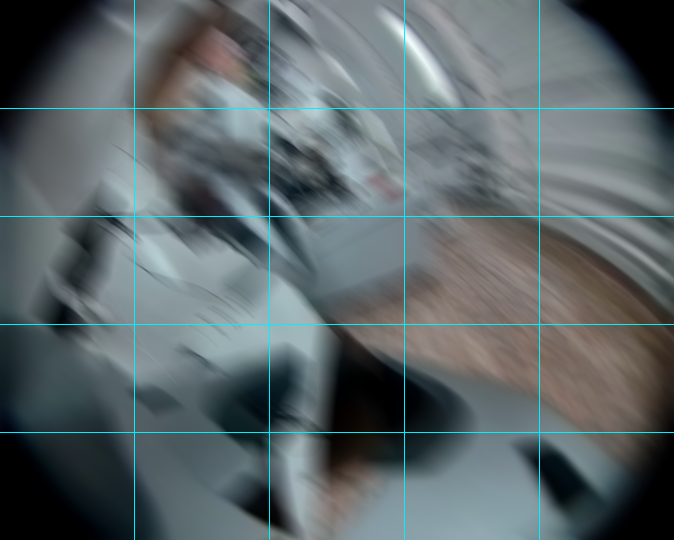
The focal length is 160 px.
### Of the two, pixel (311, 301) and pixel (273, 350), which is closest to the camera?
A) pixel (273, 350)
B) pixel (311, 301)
A

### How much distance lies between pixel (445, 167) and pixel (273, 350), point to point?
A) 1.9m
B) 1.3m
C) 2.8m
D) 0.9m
C

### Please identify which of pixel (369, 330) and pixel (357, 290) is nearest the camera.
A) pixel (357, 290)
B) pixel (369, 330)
B

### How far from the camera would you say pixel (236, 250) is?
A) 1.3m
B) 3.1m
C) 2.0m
A

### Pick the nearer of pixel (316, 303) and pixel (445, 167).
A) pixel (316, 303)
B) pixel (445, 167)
A

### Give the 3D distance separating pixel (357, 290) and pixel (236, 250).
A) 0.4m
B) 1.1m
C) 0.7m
B

